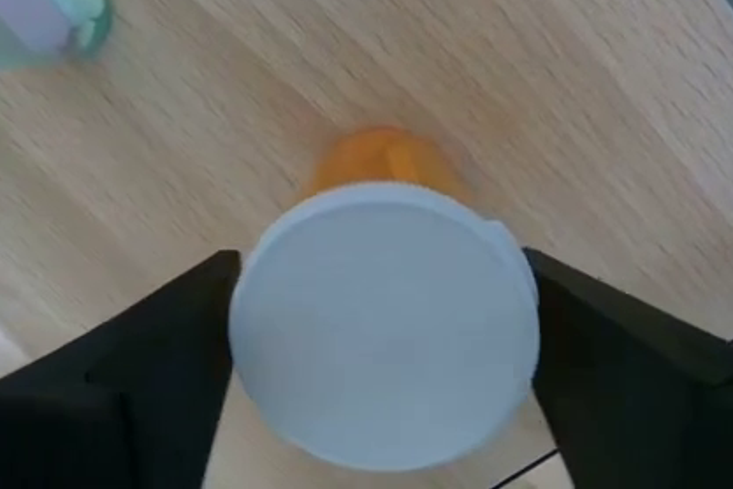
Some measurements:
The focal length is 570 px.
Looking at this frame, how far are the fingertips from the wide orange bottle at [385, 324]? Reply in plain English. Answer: Distance is 26 mm.
